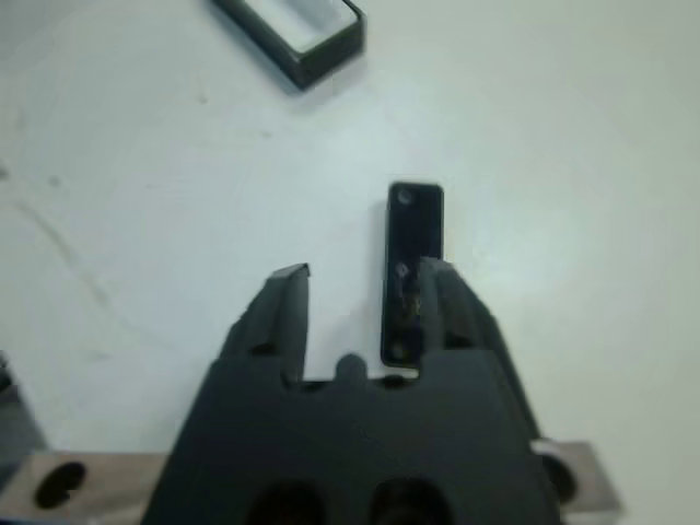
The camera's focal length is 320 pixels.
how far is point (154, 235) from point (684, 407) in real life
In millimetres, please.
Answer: 287 mm
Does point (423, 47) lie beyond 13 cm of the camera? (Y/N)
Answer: Y
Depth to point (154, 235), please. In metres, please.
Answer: 0.17 m
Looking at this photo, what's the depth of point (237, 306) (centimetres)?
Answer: 16 cm
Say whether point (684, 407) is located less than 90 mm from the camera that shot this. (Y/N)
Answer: N
